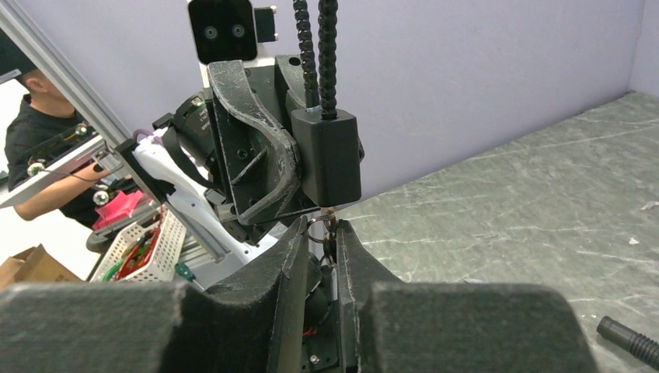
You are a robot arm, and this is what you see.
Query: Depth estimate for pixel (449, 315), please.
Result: 31 mm, roughly.
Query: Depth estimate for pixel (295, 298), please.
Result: 93 mm, roughly.
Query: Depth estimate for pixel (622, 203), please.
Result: 515 mm, roughly.
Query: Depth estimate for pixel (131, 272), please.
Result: 884 mm, roughly.
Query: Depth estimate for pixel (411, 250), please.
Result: 614 mm, roughly.
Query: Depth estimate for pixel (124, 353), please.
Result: 29 mm, roughly.
